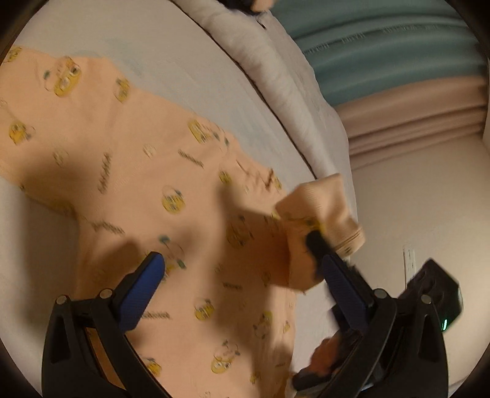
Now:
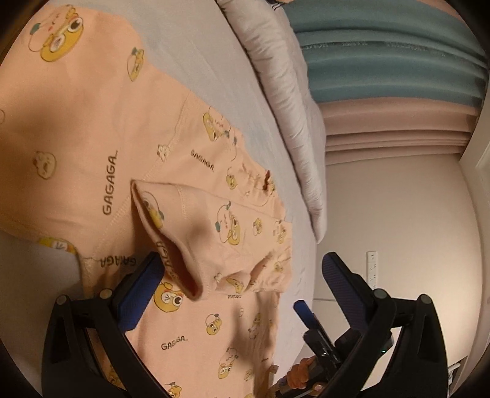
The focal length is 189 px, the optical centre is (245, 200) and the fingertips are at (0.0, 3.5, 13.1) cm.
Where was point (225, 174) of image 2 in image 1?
[217, 171]
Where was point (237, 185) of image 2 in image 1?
[232, 181]
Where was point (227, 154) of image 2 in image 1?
[218, 153]
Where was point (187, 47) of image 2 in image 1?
[170, 70]
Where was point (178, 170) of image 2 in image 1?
[166, 166]
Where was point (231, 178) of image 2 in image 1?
[224, 175]
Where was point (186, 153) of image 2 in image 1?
[173, 152]
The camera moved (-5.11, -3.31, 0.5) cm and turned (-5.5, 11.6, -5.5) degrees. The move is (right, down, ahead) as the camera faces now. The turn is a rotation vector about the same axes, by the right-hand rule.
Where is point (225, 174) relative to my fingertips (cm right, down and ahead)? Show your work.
Match in image 1: (217, 171)
Lens distortion: small
Corrected for the turn = (217, 171) rotated by (5.5, -11.6, 5.5) degrees = (179, 145)
Disparity in x = 179 − 225 = -46 px
Pixels from centre = 179 − 245 = -66 px
Depth = (focal length × move right − pixels from centre × move ahead) ÷ disparity = (189 × (-5.11) − (-66) × 0.5) ÷ (-46) = (-965.79 − (-33)) ÷ (-46) = -932.79 ÷ (-46) = 20.3 cm
Right of the camera = (x − centre x) × depth ÷ focal length = (225 − 245) × 20.3 ÷ 189 = -2.1 cm
Down from the camera = (y − centre y) × depth ÷ focal length = (174 − 200) × 20.3 ÷ 189 = -2.8 cm
Offset = (right, down, depth) − fingertips = (-2.1, -2.8, 20.3) − (0.0, 3.5, 13.1) = (-2.1, -6.3, 7.2) cm
Between the fingers? no
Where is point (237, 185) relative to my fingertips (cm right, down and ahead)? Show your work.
Match in image 1: (232, 181)
Lens distortion: small
Corrected for the turn = (232, 181) rotated by (5.5, -11.6, 5.5) degrees = (195, 158)
Disparity in x = 195 − 237 = -42 px
Pixels from centre = 195 − 245 = -50 px
Depth = (focal length × move right − pixels from centre × move ahead) ÷ disparity = (189 × (-5.11) − (-50) × 0.5) ÷ (-42) = (-965.79 − (-25)) ÷ (-42) = -940.79 ÷ (-42) = 22.4 cm
Right of the camera = (x − centre x) × depth ÷ focal length = (237 − 245) × 22.4 ÷ 189 = -0.9 cm
Down from the camera = (y − centre y) × depth ÷ focal length = (185 − 200) × 22.4 ÷ 189 = -1.8 cm
Offset = (right, down, depth) − fingertips = (-0.9, -1.8, 22.4) − (0.0, 3.5, 13.1) = (-0.9, -5.3, 9.3) cm
Between the fingers? no
